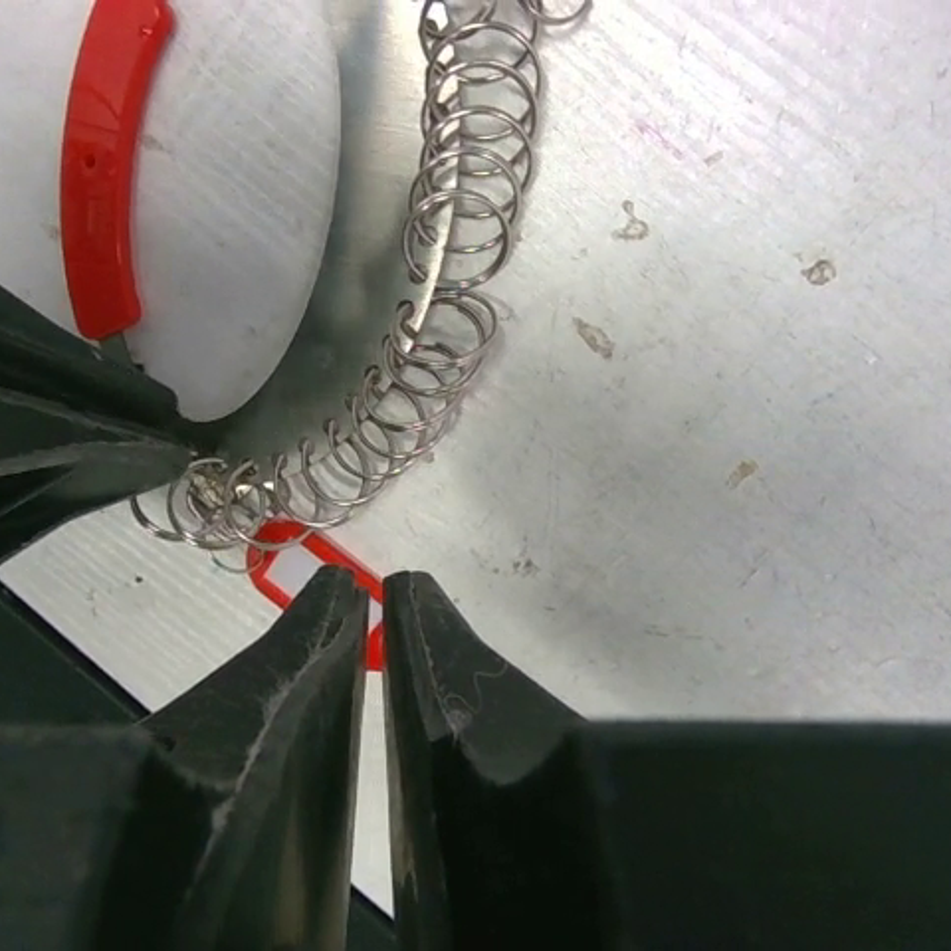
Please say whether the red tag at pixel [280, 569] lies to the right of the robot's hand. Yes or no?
No
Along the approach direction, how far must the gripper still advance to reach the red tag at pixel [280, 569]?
About 0.040 meters along the axis.
